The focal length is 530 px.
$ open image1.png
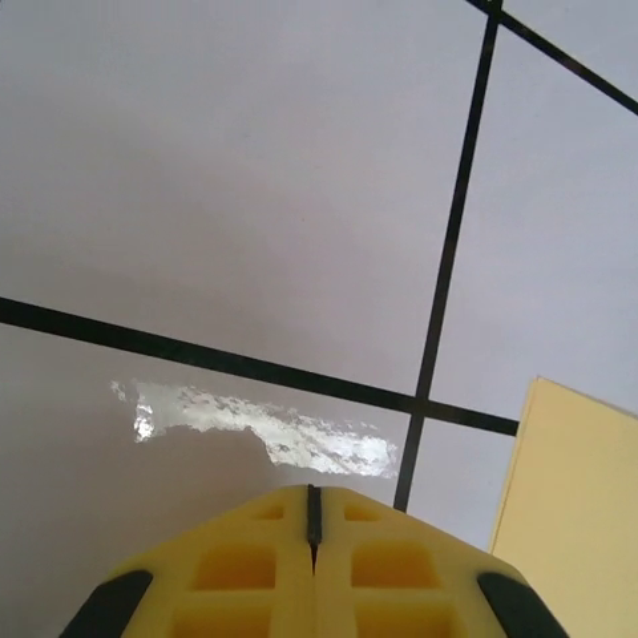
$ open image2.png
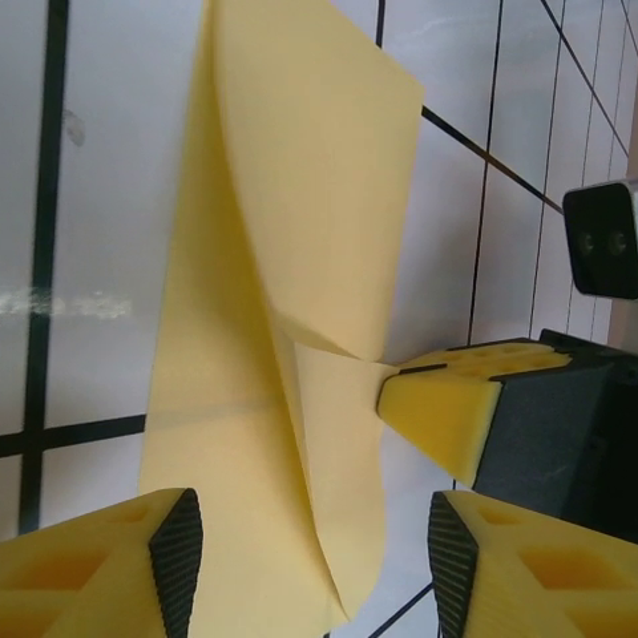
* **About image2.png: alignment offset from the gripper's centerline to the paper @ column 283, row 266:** 0.008 metres left, 0.023 metres up.
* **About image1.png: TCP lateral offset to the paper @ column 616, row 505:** 0.086 metres right.
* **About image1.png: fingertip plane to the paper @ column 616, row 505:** 0.041 metres.
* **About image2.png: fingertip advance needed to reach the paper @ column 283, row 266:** 0.063 metres.
